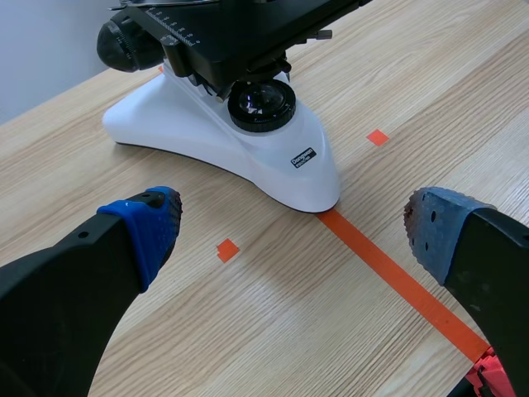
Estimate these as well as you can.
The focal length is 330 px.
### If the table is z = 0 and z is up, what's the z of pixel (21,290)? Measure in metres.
Its height is 0.235 m.

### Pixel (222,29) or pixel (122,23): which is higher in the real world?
Pixel (222,29) is higher.

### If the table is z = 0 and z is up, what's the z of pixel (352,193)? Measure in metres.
Its height is 0.000 m.

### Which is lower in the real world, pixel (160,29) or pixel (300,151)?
Pixel (300,151) is lower.

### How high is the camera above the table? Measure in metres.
The camera is at 0.290 m.

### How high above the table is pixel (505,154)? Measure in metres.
Its height is 0.000 m.

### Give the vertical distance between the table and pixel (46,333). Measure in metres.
Its height is 0.224 m.

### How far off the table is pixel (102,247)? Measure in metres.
Its height is 0.220 m.

